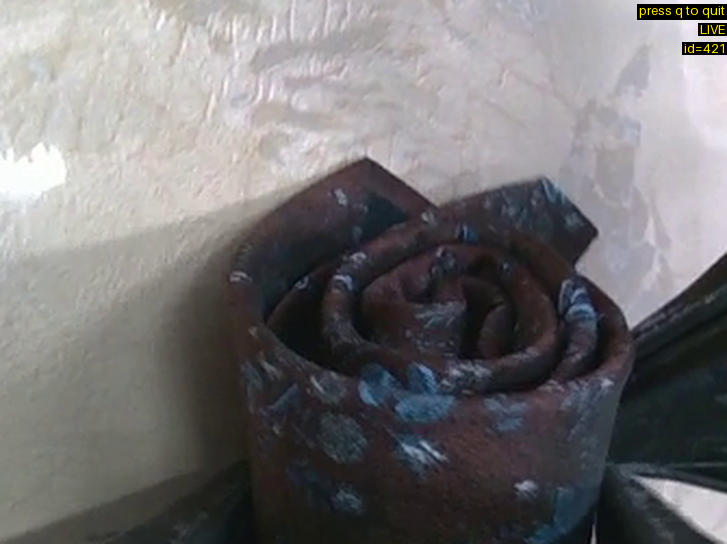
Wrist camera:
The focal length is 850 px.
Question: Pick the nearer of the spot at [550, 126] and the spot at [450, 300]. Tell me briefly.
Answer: The spot at [450, 300].

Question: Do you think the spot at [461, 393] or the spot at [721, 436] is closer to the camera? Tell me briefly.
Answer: Looks like the spot at [461, 393].

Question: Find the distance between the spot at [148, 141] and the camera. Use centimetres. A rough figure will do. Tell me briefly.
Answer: About 14 centimeters from the camera.

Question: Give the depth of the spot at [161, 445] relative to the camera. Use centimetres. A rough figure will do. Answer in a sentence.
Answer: The spot at [161, 445] sits about 14 centimeters away.

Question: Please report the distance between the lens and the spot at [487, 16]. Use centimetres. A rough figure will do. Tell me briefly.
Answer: 22 centimeters, roughly.

